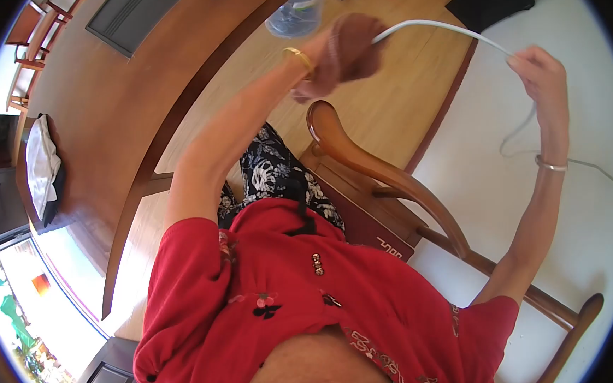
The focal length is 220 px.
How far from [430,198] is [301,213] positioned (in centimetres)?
24.3

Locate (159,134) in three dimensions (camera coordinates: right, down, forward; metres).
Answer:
(-0.259, -0.099, 0.315)

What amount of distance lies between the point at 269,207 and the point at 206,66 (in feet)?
0.938

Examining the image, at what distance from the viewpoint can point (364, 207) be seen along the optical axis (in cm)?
60.4

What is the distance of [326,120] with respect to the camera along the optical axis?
31.9 centimetres

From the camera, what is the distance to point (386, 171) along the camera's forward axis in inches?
13.26

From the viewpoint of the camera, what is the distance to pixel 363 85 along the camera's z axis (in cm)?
94.5

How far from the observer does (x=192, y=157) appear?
208 millimetres

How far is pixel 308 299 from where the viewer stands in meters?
0.181

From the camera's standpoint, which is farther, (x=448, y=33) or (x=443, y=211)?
(x=448, y=33)

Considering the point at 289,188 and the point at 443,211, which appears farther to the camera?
the point at 289,188

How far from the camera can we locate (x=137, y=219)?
36.2 cm

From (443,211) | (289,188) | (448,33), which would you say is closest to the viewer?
(443,211)

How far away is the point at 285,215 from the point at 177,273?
0.246m

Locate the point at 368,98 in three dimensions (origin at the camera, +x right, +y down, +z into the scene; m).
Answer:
(0.306, -0.457, 0.974)

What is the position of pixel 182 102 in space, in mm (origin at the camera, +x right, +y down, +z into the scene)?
(-220, -158, 319)

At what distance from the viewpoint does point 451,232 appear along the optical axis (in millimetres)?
377

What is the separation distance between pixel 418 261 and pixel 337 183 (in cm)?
36.8

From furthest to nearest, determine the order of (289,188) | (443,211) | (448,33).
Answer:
(448,33), (289,188), (443,211)

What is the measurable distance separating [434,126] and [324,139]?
37.76 inches

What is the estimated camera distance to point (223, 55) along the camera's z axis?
1.066 feet

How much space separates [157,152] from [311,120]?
0.962ft
